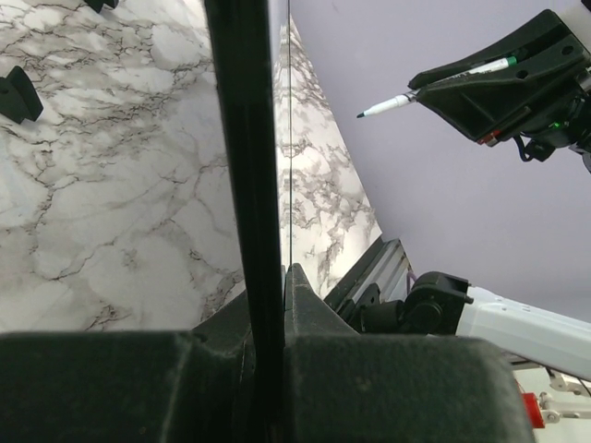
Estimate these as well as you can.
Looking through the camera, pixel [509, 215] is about 26.8in away.
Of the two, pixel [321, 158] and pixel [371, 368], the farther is pixel [321, 158].
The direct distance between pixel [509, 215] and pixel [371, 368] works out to 29.9in.
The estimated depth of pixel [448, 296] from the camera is 17.3in.
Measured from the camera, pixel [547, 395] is 42.5in away.
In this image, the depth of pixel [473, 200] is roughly 27.5in.
